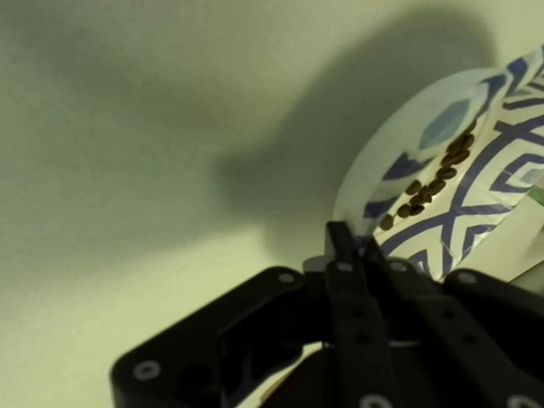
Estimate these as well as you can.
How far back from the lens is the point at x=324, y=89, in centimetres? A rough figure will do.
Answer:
17 cm
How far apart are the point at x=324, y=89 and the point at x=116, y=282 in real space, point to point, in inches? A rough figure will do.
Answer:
4 in
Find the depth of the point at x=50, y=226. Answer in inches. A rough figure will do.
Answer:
5 in
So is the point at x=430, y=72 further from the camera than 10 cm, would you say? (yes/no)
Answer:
Yes
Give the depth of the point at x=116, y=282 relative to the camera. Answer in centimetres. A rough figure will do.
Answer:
16 cm
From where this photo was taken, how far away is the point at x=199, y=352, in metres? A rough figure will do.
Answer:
0.09 m
